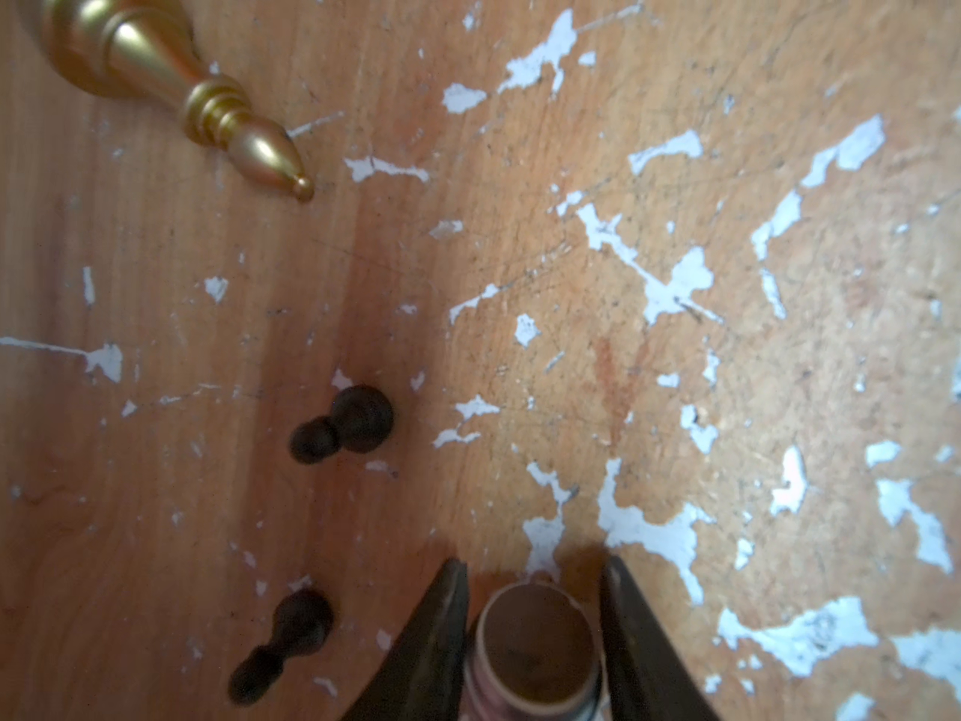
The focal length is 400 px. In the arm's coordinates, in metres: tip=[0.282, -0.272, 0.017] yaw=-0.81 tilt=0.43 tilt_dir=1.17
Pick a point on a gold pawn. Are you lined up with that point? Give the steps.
Gold pawn: pixel (118, 46)
Going straight down, the gripper lands at: (534, 569)
Error right in the image ≈ -0.086 m
Error up in the image ≈ 0.112 m
Image right, in the arm's axes = (cos(yaw), sin(yaw)) = (cos(-0.81), sin(-0.81)) = (0.689, -0.724)
Image up, in the arm's axes = (-sin(yaw), cos(yaw)) = (0.724, 0.689)
Move = error right * image right + error up * image up = -0.086 * (0.689, -0.724) + 0.112 * (0.724, 0.689) = (0.022, 0.139) m
Goal = tip + move = (0.282, -0.272) + (0.022, 0.139) = (0.304, -0.133) m
Distance to move = sqrt(0.022^2 + 0.139^2) = 0.141 m
Lined up (within 0.02 m)? 0.141 >= 0.02, so no
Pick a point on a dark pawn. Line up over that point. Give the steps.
Dark pawn: pixel (354, 429)
Going straight down, the gripper lands at: (534, 569)
Error right in the image ≈ -0.040 m
Error up in the image ≈ 0.034 m
Image right, in the arm's axes = (cos(yaw), sin(yaw)) = (cos(-0.81), sin(-0.81)) = (0.689, -0.724)
Image up, in the arm's axes = (-sin(yaw), cos(yaw)) = (0.724, 0.689)
Move = error right * image right + error up * image up = -0.040 * (0.689, -0.724) + 0.034 * (0.724, 0.689) = (-0.003, 0.052) m
Goal = tip + move = (0.282, -0.272) + (-0.003, 0.052) = (0.279, -0.220) m
Distance to move = sqrt((-0.003)^2 + 0.052^2) = 0.052 m
Lined up before the move (within 0.02 m)? 0.052 >= 0.02, so no
